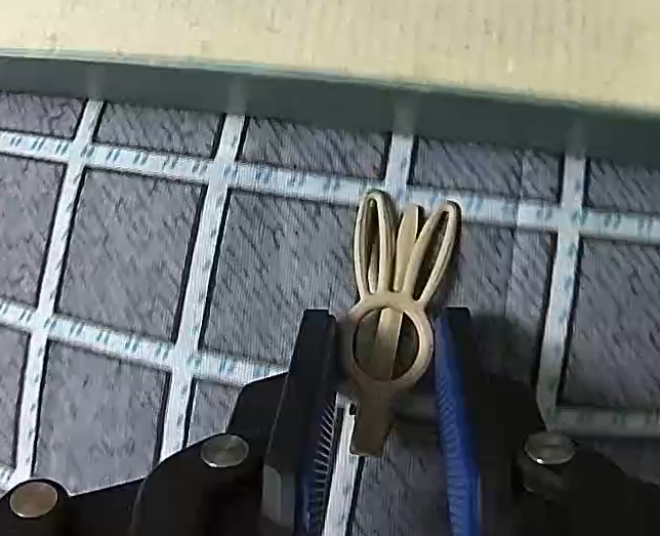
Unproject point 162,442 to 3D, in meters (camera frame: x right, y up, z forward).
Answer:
(-0.036, -0.038, 0.131)

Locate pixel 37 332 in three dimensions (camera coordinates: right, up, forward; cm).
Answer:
(-6.9, -1.7, 13.8)

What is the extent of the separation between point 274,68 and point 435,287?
5.4cm

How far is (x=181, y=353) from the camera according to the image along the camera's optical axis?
13.2cm

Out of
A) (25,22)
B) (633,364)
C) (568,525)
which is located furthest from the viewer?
(25,22)

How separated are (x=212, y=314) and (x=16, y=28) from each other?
0.094 m

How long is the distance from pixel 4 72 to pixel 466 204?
0.114 metres

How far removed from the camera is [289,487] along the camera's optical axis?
80mm

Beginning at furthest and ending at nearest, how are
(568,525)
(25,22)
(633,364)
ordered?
(25,22) → (633,364) → (568,525)

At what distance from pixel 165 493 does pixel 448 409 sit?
0.148ft

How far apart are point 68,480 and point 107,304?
0.043 meters

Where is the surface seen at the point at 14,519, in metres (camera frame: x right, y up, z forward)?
(-0.041, -0.034, 0.071)

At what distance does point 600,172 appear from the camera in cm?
12.3

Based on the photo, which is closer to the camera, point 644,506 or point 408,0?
point 644,506

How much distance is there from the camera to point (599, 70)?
123 mm

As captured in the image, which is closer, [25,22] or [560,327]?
[560,327]

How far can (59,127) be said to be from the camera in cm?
14.1

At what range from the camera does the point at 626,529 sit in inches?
2.55

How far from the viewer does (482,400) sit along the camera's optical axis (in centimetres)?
9.5

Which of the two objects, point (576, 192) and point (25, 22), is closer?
point (576, 192)

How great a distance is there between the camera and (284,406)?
95 mm

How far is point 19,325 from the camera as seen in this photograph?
0.455 ft
